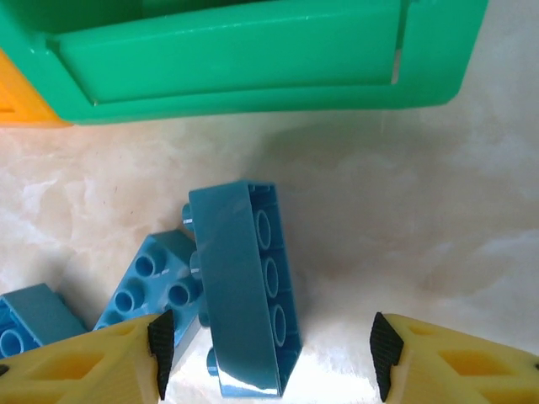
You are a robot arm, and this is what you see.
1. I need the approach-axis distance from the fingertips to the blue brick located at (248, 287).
7 mm.
